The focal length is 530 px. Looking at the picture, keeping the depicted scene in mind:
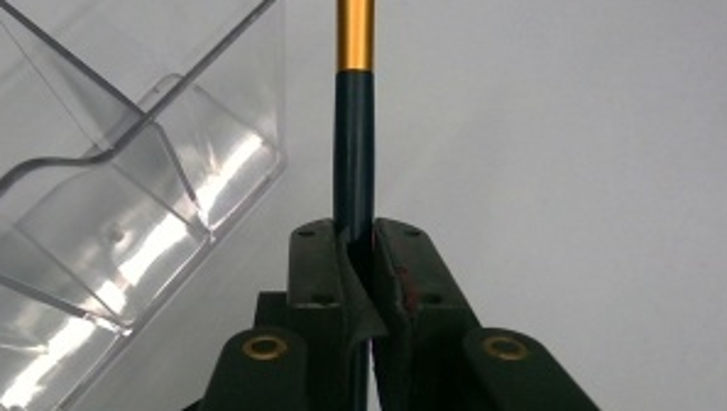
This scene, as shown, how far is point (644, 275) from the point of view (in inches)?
7.76

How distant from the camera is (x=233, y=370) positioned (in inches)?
2.46

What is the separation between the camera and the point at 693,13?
24.3cm

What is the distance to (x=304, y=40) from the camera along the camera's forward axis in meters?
0.213

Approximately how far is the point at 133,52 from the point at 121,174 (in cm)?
12.0

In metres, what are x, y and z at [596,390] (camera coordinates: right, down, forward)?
(0.076, 0.061, 0.180)

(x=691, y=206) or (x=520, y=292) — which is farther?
(x=691, y=206)

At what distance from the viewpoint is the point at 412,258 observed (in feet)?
0.286

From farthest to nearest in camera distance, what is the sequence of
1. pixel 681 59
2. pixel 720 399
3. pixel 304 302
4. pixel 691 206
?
pixel 681 59, pixel 691 206, pixel 720 399, pixel 304 302

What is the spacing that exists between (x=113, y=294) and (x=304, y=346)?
93 millimetres

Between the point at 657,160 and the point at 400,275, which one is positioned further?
the point at 657,160

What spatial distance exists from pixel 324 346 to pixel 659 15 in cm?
23.2

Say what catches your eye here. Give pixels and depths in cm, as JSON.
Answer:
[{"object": "dark pen", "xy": [351, 152], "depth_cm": 9.1}]

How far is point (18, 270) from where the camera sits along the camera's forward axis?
9.0 cm

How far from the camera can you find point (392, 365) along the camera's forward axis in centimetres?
7.9

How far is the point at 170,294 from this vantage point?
0.559 feet

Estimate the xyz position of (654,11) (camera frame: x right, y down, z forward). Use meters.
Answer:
(0.120, -0.080, 0.241)
